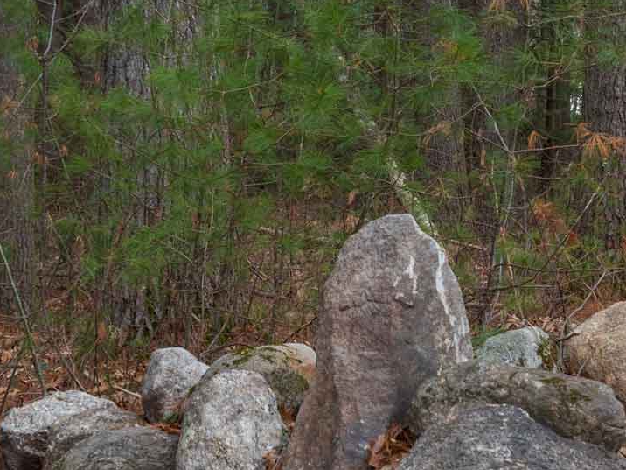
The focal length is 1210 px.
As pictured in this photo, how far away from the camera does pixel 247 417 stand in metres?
4.38

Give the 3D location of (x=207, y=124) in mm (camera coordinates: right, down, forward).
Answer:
(-497, -515, 5651)

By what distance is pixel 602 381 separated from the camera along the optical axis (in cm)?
476

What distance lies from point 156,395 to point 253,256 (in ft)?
3.81

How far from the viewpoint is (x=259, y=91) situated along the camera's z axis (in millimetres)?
5831

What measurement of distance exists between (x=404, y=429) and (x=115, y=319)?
253 centimetres

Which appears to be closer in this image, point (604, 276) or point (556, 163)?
point (604, 276)

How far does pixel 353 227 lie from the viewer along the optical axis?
19.2 feet

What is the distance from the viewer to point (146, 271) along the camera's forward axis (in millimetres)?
5725

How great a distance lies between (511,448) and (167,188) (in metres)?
2.60

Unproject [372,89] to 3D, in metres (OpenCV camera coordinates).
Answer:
(0.27, -0.69, 5.82)

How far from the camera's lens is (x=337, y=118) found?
18.5 feet

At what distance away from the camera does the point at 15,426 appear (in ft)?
16.9

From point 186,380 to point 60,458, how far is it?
63 centimetres

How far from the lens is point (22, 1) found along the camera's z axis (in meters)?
5.95

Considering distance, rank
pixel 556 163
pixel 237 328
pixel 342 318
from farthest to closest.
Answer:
pixel 556 163, pixel 237 328, pixel 342 318

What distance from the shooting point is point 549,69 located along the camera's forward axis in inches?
270

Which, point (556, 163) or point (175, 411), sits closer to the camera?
point (175, 411)

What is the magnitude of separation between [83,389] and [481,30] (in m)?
2.99

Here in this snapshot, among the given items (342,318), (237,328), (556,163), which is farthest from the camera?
(556,163)

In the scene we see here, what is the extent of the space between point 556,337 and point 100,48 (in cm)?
293

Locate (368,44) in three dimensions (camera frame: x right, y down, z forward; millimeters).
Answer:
(246, -874, 5639)
